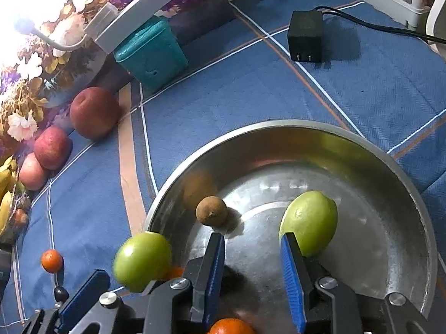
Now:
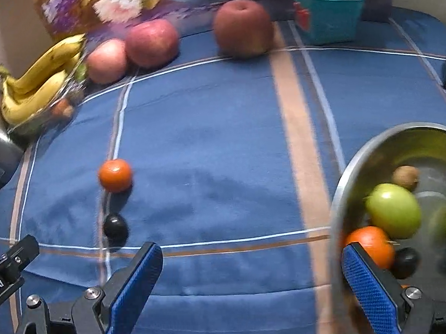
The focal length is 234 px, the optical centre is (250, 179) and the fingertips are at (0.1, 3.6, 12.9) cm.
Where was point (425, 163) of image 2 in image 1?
[256, 173]
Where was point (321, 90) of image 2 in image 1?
[147, 145]
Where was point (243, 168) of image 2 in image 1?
[106, 235]
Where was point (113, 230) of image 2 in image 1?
[59, 298]
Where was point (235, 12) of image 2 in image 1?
[77, 108]
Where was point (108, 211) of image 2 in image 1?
[57, 285]
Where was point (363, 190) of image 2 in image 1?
[168, 236]
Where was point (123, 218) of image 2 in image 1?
[64, 288]
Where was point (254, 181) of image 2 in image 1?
[112, 244]
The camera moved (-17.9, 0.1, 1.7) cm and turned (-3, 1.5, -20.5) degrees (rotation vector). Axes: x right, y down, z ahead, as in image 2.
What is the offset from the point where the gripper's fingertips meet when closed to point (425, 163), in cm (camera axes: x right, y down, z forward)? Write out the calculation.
In image 1: (256, 173)
Lens distortion: too large to triangulate
Estimated depth ≈ 18.9 cm
Right of the camera ≈ 17.9 cm
Down from the camera ≈ -1.7 cm
From the fingertips = (right, down, depth) - fingertips = (17.9, -1.7, 18.9) - (0.1, 3.6, 12.9) = (17.8, -5.3, 6.0) cm
Between the fingers? no
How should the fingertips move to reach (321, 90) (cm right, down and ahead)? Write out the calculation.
In image 1: (147, 145)
Lens distortion: too large to triangulate
Estimated depth ≈ 23.3 cm
Right of the camera ≈ 7.7 cm
Down from the camera ≈ -9.7 cm
From the fingertips = (right, down, depth) - fingertips = (7.7, -9.7, 23.3) - (0.1, 3.6, 12.9) = (7.6, -13.3, 10.4) cm
Between the fingers? no
